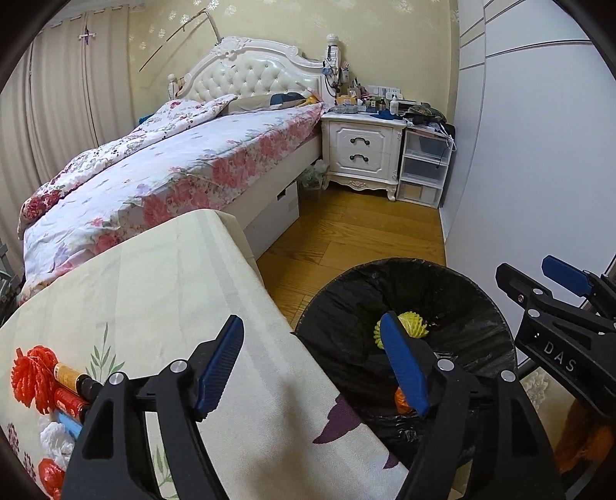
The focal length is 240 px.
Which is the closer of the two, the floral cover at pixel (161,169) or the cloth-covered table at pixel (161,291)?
the cloth-covered table
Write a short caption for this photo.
Gripper over a bin in a bedroom
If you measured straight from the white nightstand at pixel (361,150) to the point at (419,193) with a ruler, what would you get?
1.6 feet
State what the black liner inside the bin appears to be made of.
It appears to be made of thin plastic.
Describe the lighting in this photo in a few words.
Bright, fairly even indoor light
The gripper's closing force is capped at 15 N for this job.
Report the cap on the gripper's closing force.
15 N
